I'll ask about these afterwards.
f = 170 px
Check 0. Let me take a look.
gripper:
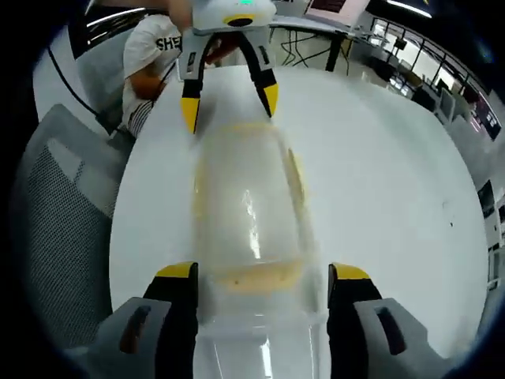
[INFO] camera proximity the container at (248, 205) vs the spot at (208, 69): The container at (248, 205)
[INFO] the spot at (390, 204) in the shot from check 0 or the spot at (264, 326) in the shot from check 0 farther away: The spot at (390, 204) in the shot from check 0
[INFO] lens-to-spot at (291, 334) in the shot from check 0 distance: 11.5cm
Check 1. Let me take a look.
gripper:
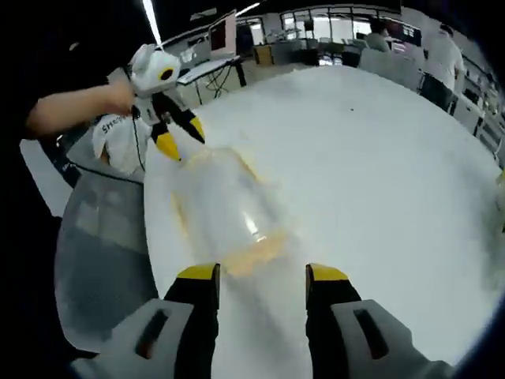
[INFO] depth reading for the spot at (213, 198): 29.2cm
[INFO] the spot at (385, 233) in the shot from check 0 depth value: 16.4cm
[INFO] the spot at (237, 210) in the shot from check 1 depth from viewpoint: 26.5cm
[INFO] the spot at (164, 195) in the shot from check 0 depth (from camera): 17.5cm
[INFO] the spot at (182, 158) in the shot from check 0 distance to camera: 19.9cm
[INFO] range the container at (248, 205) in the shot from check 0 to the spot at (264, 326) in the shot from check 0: 12.5cm
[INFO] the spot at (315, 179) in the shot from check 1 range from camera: 27.0cm
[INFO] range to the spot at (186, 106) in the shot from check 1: 25.3cm
